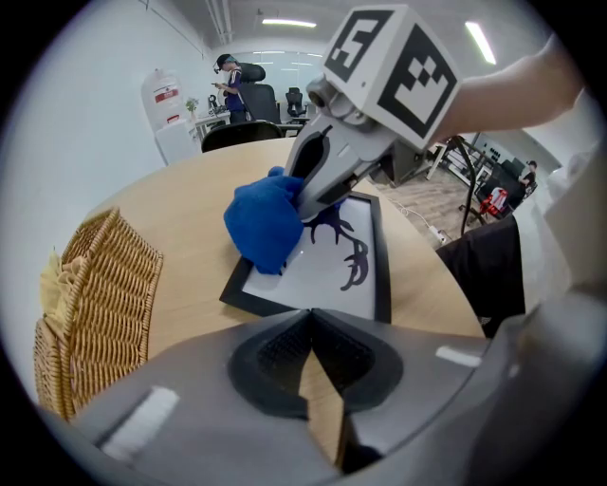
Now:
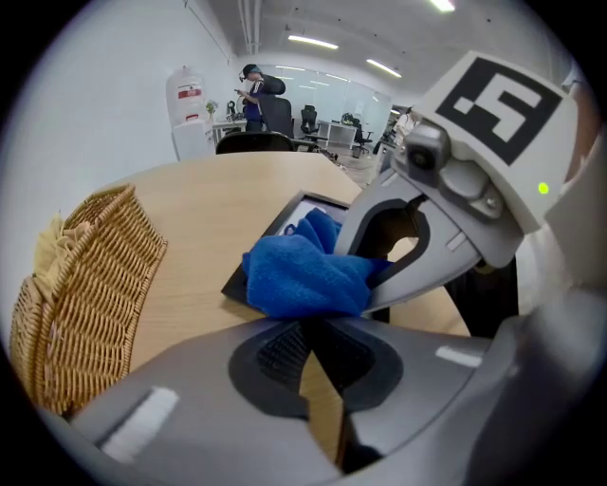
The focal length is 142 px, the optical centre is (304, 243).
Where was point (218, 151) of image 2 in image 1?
[204, 149]
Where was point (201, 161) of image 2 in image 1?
[186, 164]
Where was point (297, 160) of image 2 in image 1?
[285, 147]
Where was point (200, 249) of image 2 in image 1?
[195, 257]
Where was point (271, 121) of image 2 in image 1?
[255, 110]
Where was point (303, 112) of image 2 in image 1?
[287, 95]
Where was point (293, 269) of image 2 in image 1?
moved
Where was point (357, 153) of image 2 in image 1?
hidden
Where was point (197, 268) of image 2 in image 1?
[194, 277]
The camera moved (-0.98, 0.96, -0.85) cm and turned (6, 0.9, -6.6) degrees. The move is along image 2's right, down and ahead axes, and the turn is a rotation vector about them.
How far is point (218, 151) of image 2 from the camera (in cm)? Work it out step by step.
Match in image 1: (204, 149)
Lens distortion: too large to triangulate
Depth by eye ≈ 61.6 cm
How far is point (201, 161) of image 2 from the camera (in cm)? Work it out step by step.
Match in image 1: (186, 164)
Lens distortion: too large to triangulate
Depth by eye ≈ 34.5 cm
